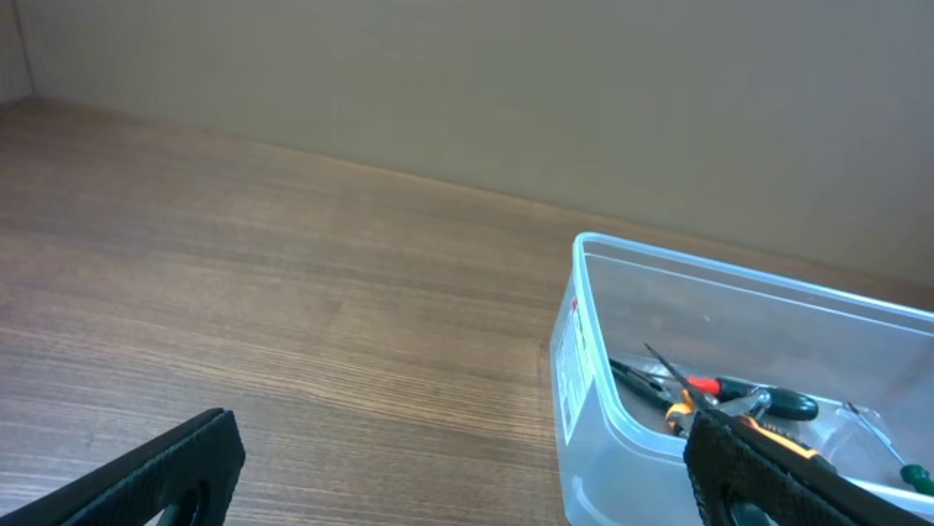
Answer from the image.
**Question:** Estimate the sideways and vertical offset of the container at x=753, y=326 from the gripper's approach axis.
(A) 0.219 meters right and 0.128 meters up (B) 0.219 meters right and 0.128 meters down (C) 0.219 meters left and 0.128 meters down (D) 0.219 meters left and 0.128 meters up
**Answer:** B

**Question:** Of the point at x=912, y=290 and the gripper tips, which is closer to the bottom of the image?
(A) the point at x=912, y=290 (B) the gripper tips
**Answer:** B

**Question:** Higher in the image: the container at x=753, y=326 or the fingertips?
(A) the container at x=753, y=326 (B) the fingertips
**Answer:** A

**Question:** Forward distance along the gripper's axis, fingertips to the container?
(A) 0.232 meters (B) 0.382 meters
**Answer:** A

